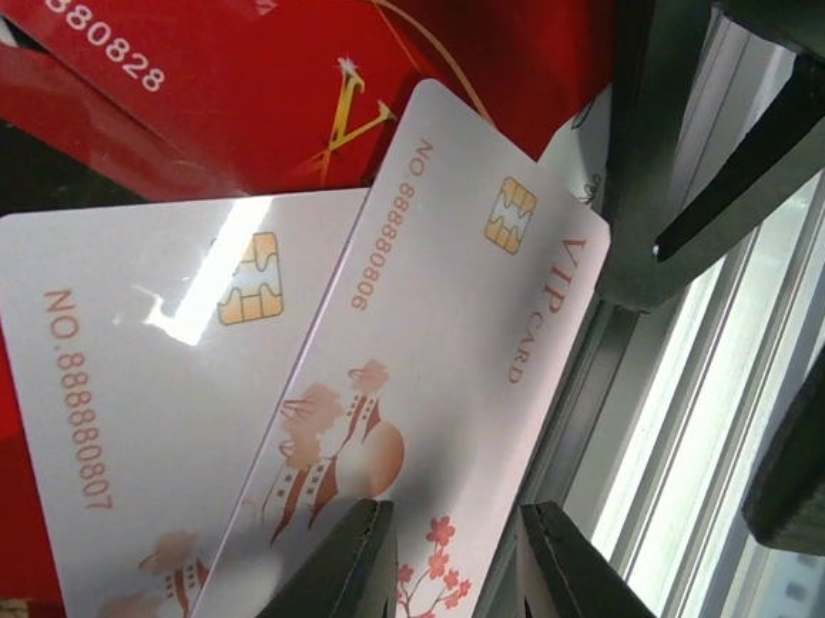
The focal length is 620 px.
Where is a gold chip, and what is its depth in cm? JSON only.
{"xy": [510, 214], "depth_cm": 10.7}
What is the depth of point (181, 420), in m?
0.078
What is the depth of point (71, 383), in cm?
7.0
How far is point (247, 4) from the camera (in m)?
0.076
